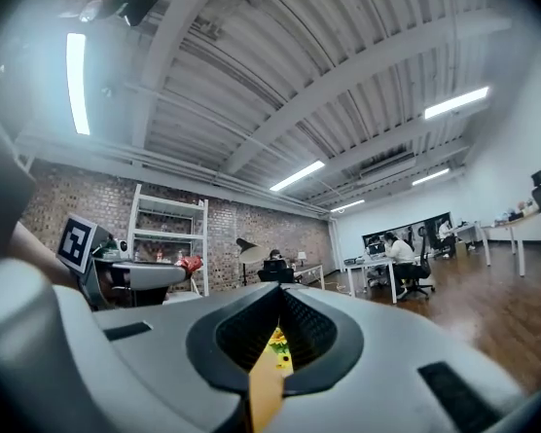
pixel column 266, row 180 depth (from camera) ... 361 cm.
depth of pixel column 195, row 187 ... 261 cm.
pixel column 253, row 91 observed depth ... 145 cm.
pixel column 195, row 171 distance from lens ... 232 cm.
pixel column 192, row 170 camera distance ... 228 cm.
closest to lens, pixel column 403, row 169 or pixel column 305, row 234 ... Pixel column 403, row 169.
